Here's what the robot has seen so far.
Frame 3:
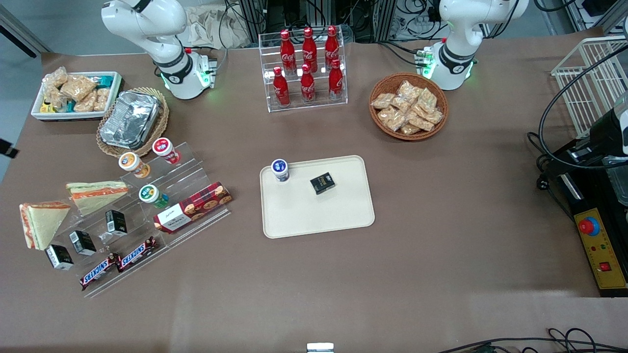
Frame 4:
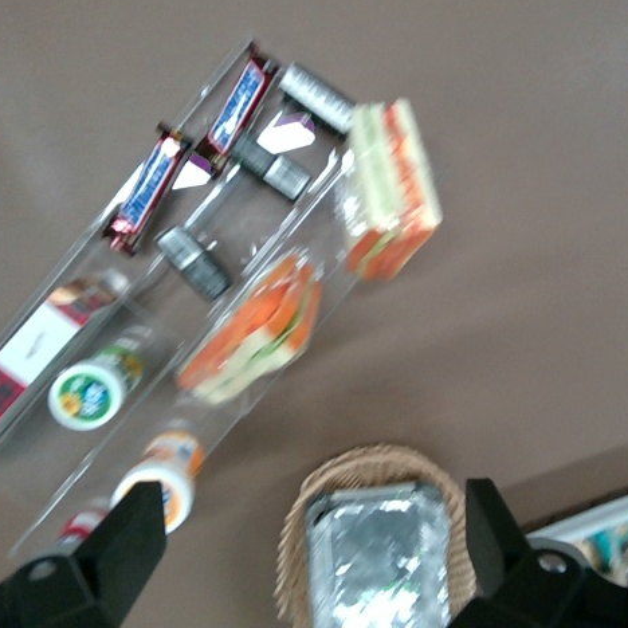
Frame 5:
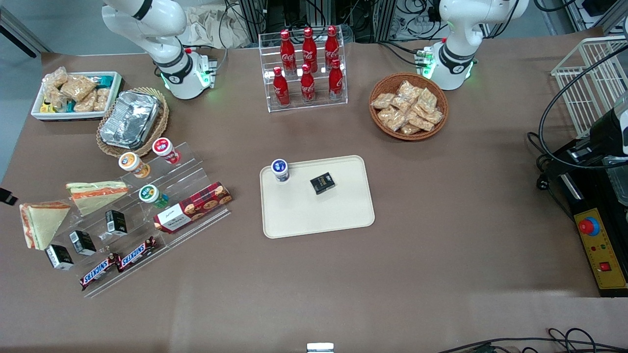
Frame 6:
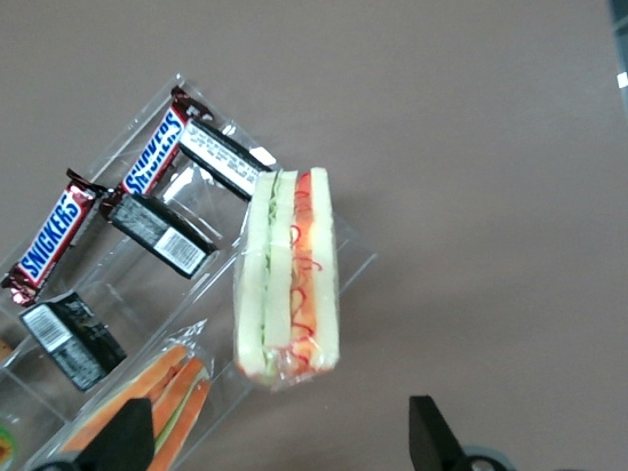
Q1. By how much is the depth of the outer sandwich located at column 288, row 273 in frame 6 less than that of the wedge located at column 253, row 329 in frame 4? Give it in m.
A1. 0.119 m

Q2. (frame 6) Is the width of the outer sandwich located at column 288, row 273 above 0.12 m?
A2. Nope

